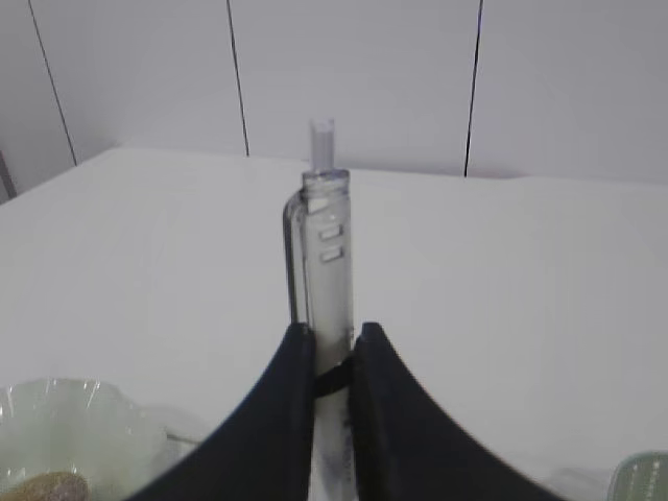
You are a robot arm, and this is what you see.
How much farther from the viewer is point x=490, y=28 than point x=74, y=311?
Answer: 0.186m.
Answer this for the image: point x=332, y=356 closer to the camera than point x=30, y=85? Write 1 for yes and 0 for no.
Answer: 1
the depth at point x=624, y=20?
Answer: 0.703m.
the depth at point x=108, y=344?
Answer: 0.517m.
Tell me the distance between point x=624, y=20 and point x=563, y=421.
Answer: 0.570m.
